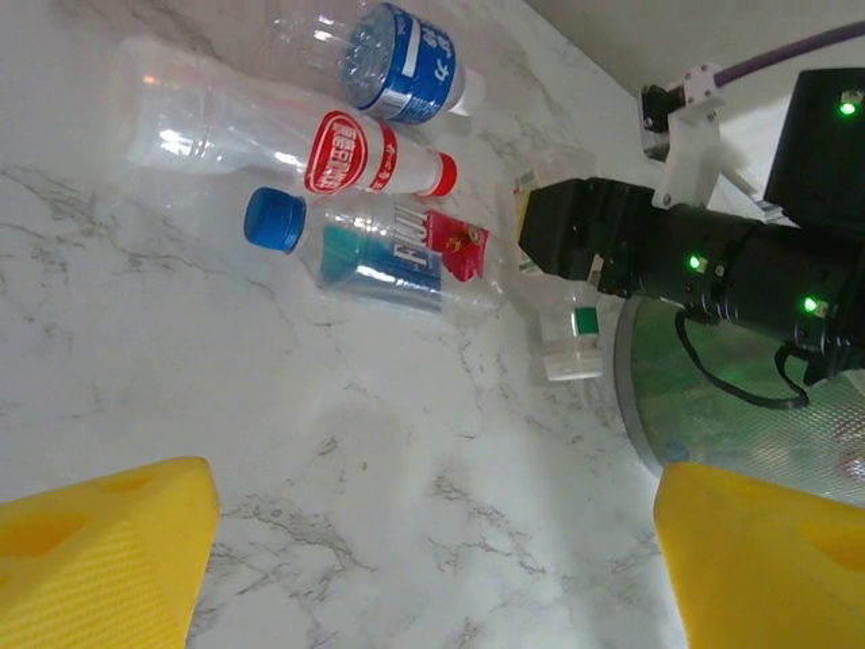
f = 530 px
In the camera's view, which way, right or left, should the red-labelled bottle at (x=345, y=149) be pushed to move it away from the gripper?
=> left
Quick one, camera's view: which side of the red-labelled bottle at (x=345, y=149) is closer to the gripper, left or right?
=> right
